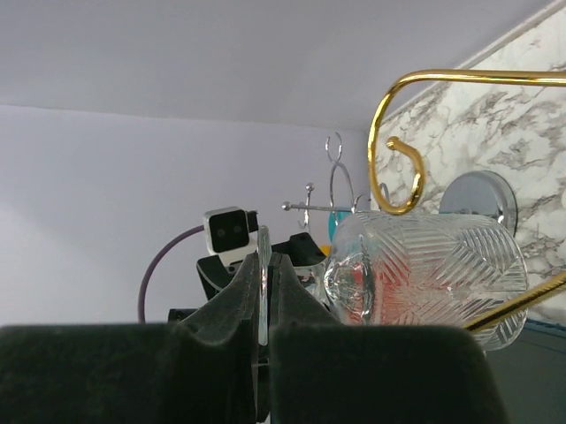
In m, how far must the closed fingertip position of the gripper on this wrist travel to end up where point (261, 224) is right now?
0.76

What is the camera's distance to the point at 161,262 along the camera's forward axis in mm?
850

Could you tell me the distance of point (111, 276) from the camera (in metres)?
0.83

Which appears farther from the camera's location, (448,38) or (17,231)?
(17,231)

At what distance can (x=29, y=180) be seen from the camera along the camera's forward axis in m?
0.81

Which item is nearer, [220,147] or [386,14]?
[386,14]

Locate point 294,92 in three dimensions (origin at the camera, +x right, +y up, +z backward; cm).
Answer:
(2.0, 26.3, -74.4)

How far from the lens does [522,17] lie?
47.4 centimetres

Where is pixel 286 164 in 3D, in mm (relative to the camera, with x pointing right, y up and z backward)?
(3, 134, -934)

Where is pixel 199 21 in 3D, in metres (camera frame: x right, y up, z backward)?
(-0.127, 0.285, -0.506)

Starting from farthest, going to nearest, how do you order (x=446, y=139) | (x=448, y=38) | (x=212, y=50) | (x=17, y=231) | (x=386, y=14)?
1. (x=17, y=231)
2. (x=446, y=139)
3. (x=212, y=50)
4. (x=448, y=38)
5. (x=386, y=14)

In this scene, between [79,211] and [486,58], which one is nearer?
[486,58]

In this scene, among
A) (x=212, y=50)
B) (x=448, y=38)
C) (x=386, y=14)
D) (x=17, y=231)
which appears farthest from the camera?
(x=17, y=231)

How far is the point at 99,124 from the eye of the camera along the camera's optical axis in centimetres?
84.7

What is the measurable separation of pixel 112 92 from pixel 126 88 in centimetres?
4.0

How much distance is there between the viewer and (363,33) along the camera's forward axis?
20.86 inches

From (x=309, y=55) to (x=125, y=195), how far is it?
1.810ft

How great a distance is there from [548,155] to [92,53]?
71.2cm

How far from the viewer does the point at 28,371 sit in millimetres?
30

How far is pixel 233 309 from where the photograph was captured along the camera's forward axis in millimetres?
85

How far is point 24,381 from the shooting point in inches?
1.18

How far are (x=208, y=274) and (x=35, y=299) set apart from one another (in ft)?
2.37

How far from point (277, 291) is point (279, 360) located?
68 mm

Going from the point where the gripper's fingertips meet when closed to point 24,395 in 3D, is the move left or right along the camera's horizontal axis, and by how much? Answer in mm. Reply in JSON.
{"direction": "left", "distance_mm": 16}

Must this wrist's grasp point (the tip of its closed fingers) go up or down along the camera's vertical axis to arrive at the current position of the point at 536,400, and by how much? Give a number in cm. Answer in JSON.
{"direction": "down", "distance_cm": 19.3}

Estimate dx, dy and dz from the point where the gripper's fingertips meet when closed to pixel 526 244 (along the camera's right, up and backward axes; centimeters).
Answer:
(32.8, -2.0, -30.9)

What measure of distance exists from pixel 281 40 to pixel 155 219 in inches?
20.76
